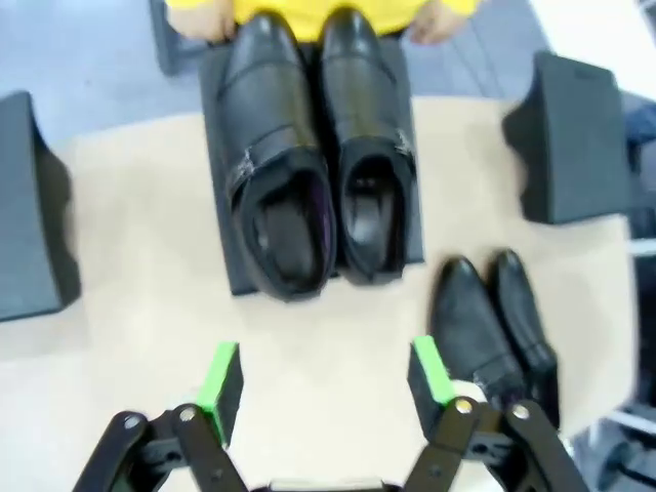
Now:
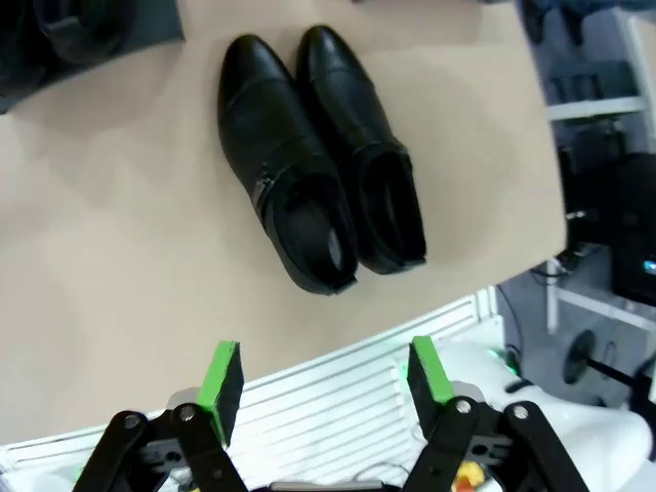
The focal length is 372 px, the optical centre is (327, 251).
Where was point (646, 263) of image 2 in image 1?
out of view
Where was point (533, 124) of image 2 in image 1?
[621, 304]
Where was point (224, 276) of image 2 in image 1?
[411, 440]
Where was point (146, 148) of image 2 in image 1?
[365, 340]
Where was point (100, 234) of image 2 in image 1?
[317, 406]
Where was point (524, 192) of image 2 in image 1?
[609, 359]
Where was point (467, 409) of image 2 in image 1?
on the gripper
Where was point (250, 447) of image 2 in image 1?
out of view
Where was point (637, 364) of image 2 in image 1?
out of view
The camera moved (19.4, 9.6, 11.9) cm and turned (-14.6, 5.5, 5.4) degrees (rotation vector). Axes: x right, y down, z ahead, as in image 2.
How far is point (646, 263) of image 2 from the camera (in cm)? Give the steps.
Same point in image 1: out of view, so can't triangulate
Depth by eye ≈ 163.0 cm
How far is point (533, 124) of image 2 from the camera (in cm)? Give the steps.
Same point in image 1: (621, 304)
Lens distortion: too large to triangulate
Depth by eye ≈ 48.4 cm
